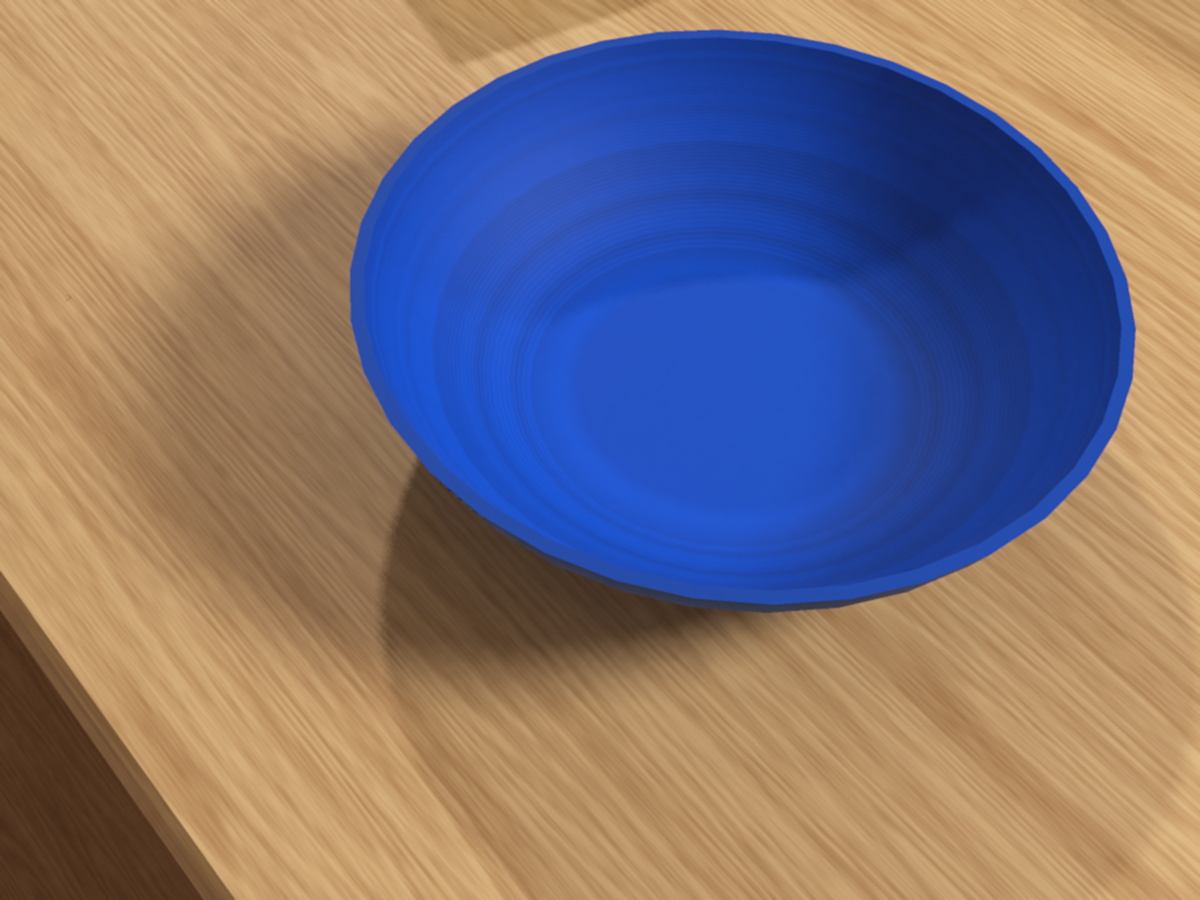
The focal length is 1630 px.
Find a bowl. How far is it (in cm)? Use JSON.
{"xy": [742, 319], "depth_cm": 39.1}
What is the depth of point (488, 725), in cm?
32.6
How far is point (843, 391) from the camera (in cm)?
37.8
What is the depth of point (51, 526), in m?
0.35
